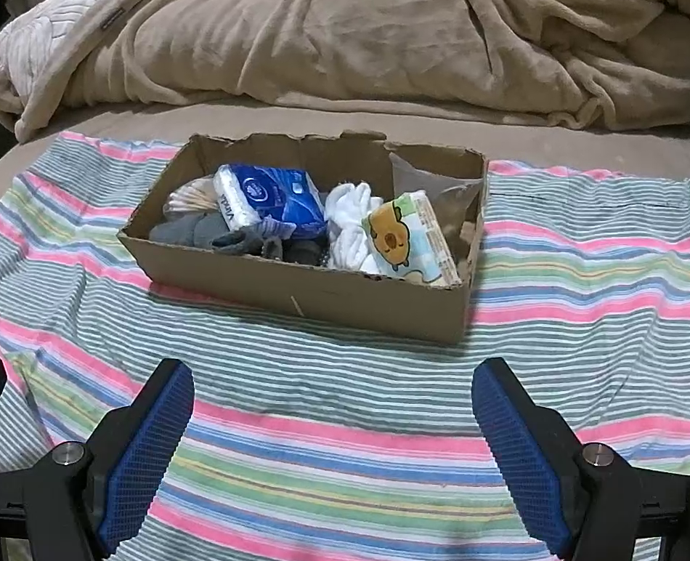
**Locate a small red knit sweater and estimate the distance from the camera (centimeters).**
The camera can't see the small red knit sweater from here.

**The spot at pixel <161, 455> and the cloth at pixel <593, 275>: distance? Tell me briefly.**
Around 31.9 centimetres, point to point.

**Where in the image do you see the box, and how far from the camera (in centimeters)?**
<295, 287>, 27.9 centimetres

